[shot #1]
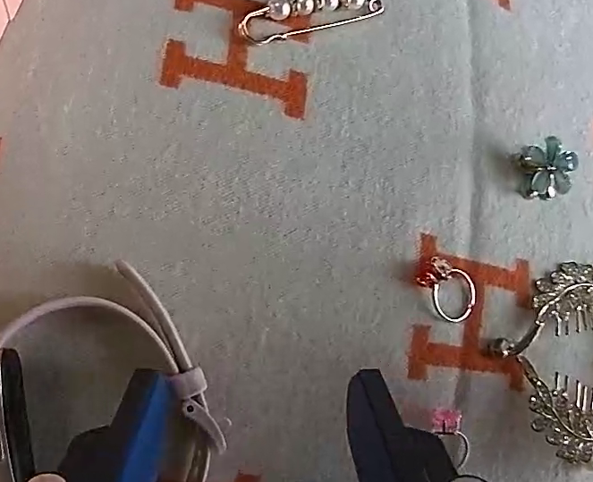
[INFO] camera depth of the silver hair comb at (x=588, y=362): 18.3 cm.
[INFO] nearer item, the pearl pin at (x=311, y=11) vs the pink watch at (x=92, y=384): The pink watch.
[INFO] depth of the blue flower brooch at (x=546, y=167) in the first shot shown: 17.9 cm.
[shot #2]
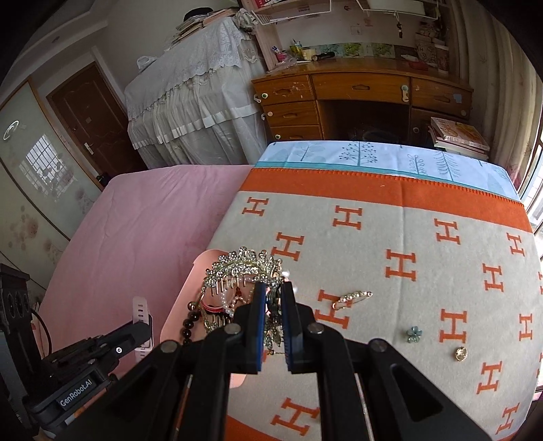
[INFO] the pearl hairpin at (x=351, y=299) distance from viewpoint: 24.3 cm.
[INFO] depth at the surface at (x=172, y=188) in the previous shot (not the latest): 15.2 cm.
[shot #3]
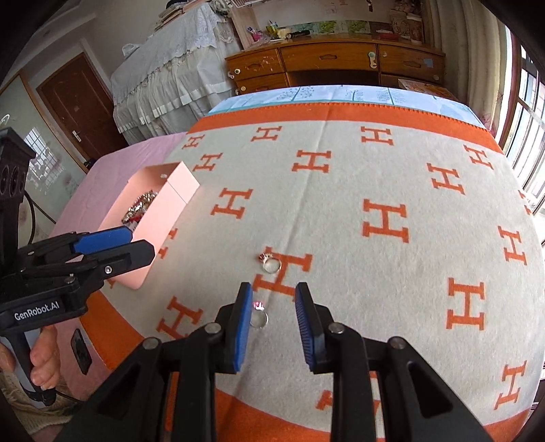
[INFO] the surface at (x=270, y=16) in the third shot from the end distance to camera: 17.0 cm.
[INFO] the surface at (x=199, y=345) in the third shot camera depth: 6.7 cm.
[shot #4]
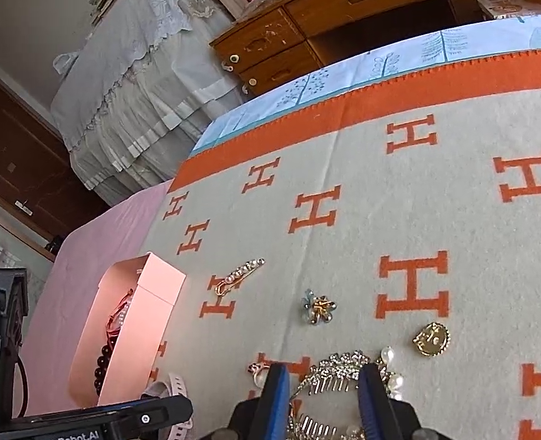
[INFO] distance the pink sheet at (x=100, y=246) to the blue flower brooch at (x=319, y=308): 114.3 cm.
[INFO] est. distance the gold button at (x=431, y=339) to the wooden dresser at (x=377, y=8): 106.4 cm.
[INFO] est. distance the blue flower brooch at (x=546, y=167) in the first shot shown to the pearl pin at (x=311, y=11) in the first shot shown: 9.7 cm.
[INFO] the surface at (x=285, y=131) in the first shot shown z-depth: 16.5 cm.
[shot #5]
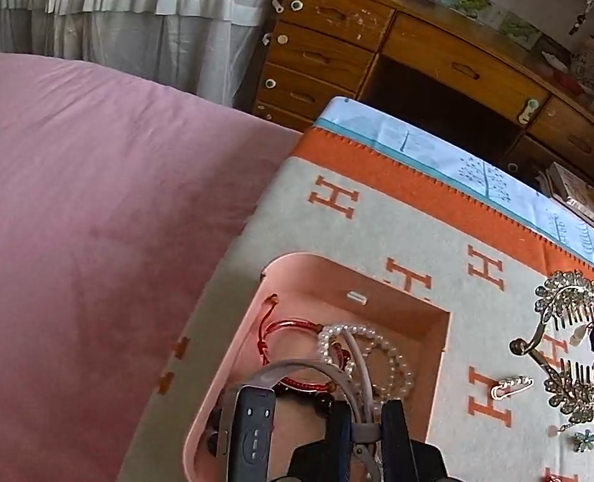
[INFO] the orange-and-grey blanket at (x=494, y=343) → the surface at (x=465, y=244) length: 11.9 cm.
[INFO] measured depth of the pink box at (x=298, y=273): 27.8 cm.
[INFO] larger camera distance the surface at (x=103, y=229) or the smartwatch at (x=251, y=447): The surface at (x=103, y=229).
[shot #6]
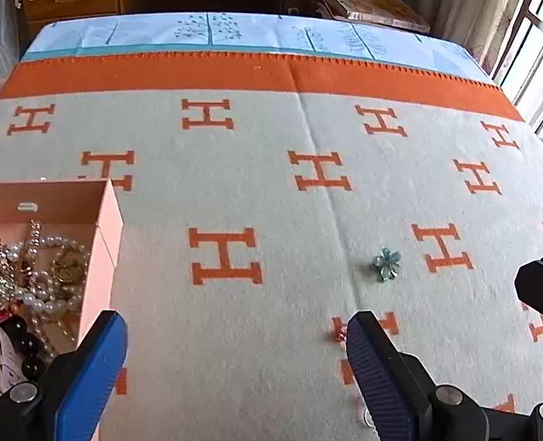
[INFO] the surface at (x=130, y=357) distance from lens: 20.6 cm.
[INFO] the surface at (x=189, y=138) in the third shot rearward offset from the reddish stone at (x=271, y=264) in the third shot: 21.7 cm.
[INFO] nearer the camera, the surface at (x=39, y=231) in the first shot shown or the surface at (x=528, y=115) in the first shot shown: The surface at (x=39, y=231) in the first shot shown.
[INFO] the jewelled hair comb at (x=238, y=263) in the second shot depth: 13.4 cm.
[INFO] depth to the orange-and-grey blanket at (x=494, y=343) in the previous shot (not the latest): 31.1 cm.
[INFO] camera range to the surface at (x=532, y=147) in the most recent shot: 40.7 cm.
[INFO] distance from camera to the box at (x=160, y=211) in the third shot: 23.5 cm.
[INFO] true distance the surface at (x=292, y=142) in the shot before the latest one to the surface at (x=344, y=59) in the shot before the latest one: 63.1 cm.
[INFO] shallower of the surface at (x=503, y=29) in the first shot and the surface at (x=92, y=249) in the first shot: The surface at (x=92, y=249) in the first shot.
